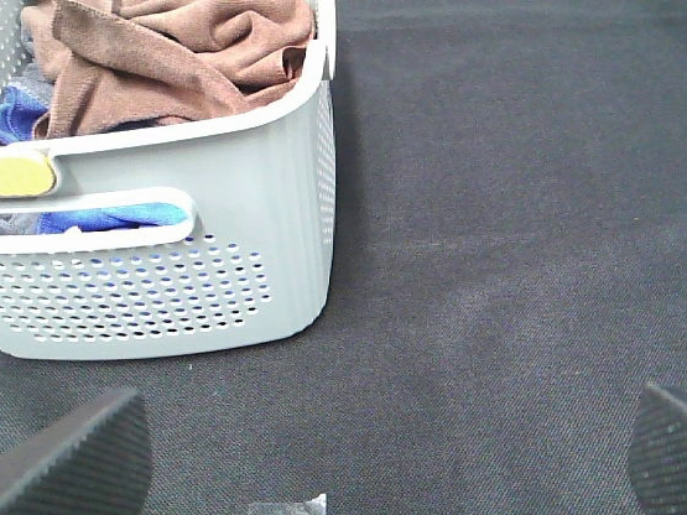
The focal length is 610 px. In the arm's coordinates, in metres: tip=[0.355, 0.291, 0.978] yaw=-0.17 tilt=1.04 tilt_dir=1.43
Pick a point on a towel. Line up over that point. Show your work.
Towel: pixel (185, 56)
Spot straight below the gripper: below the image
Offset right in the image ≈ -0.149 m
Offset up in the image ≈ 0.345 m
Image right, in the arm's axes = (cos(yaw), sin(yaw)) = (cos(-0.17), sin(-0.17)) = (0.986, -0.169)
Image up, in the arm's axes = (-sin(yaw), cos(yaw)) = (0.169, 0.986)
Move = offset right × image right + offset up × image up = -0.149 × (0.986, -0.169) + 0.345 × (0.169, 0.986) = (-0.089, 0.365) m
Target = tip + move = (0.355, 0.291) + (-0.089, 0.365) = (0.266, 0.656) m
Length of the move = √((-0.089)² + 0.365²) = 0.376 m
Lined up to begin with (within 0.02 m)? 0.376 ≥ 0.02, so no
